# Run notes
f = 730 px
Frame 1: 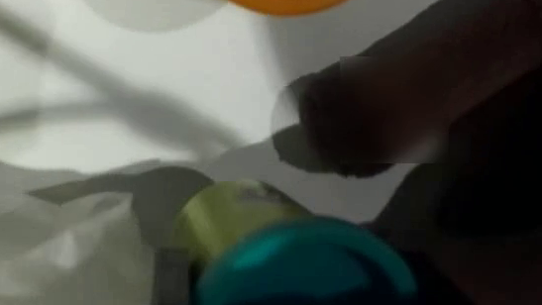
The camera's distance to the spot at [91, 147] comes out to 21.8 cm.
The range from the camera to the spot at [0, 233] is 19.4 cm.
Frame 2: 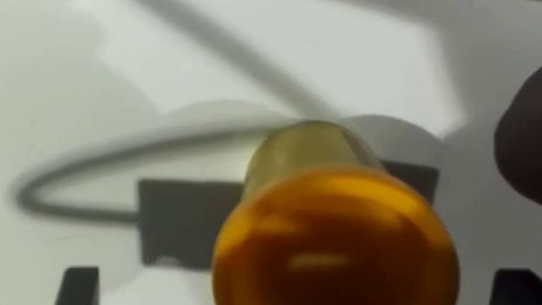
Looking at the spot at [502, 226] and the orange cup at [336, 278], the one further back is the spot at [502, 226].
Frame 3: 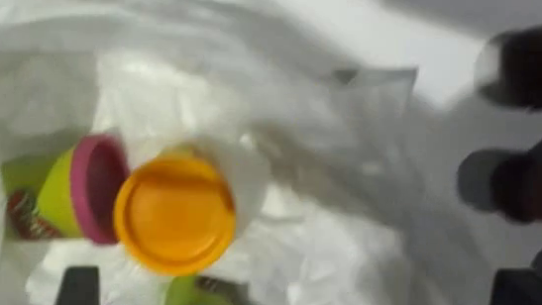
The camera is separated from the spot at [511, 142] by 35.3 cm.
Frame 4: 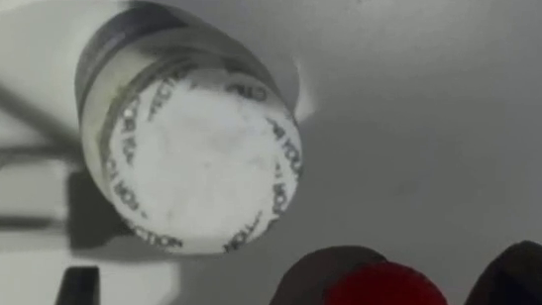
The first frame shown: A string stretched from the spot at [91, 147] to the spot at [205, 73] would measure 4.1 cm.
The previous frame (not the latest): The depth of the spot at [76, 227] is 30.9 cm.
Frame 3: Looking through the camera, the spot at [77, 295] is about 13.5 cm away.
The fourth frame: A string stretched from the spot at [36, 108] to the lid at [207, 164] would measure 8.9 cm.
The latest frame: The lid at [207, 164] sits 14.5 cm from the camera.
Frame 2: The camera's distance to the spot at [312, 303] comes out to 15.8 cm.
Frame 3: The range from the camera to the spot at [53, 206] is 30.9 cm.
